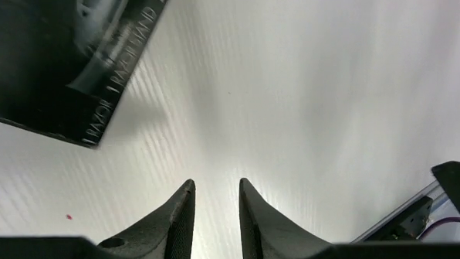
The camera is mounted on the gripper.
I need the distance from the fingertips to the black box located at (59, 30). Answer in inches. Roughly is fine.
=> Roughly 4 inches.
